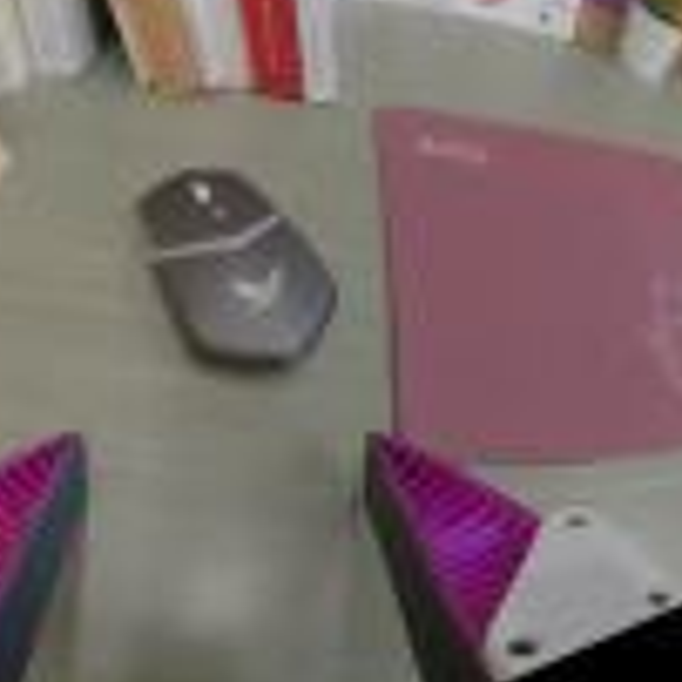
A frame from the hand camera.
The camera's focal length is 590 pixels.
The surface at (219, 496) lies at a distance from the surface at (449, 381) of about 4.0 inches.
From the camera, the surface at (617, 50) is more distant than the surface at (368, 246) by 7.0 inches.
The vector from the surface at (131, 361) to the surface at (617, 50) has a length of 19.3 inches.
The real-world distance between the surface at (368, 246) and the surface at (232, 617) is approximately 6.8 inches.
